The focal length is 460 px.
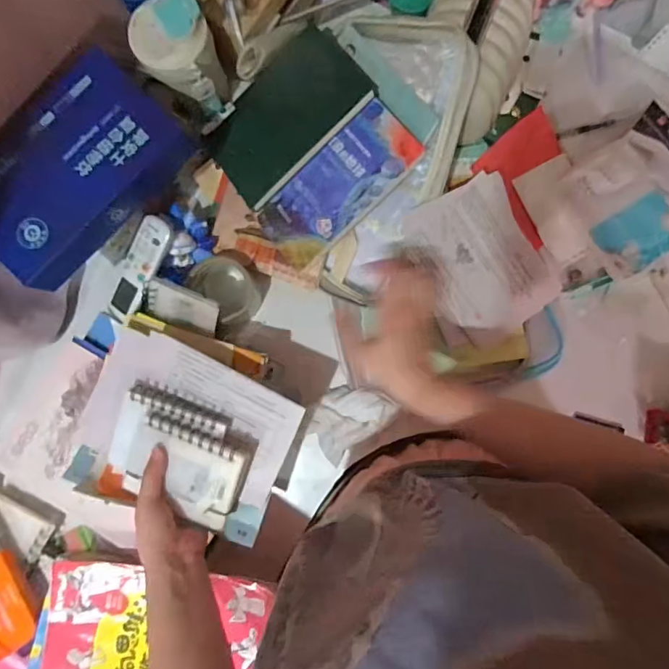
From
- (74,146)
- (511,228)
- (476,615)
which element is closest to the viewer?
(476,615)

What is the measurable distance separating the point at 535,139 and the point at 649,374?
0.368 metres

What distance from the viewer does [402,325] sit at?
1.544 feet

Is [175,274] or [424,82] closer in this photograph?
[424,82]

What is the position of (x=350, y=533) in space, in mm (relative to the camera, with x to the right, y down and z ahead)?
(16, 175, 409)

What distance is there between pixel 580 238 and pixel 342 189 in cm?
33.8

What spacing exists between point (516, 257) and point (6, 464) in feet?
2.243

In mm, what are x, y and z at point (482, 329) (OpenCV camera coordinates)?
(198, -7, 601)

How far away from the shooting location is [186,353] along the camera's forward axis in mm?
551

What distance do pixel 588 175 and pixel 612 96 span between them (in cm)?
19.4

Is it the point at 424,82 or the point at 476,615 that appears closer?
the point at 476,615

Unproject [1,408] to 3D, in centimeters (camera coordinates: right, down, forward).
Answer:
(-46.6, 10.3, 67.3)

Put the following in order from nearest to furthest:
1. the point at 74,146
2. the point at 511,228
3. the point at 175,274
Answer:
the point at 74,146
the point at 511,228
the point at 175,274

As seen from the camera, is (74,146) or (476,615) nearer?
(476,615)

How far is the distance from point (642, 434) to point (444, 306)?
1.076ft

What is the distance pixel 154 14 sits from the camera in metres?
0.522

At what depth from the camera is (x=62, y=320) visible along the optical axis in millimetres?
663

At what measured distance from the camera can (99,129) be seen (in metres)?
0.512

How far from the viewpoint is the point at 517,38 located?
521mm

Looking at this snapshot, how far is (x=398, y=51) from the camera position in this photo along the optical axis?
541 millimetres

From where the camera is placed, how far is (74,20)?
0.537m

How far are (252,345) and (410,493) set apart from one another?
12.72 inches

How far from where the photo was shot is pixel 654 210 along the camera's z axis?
0.534 metres
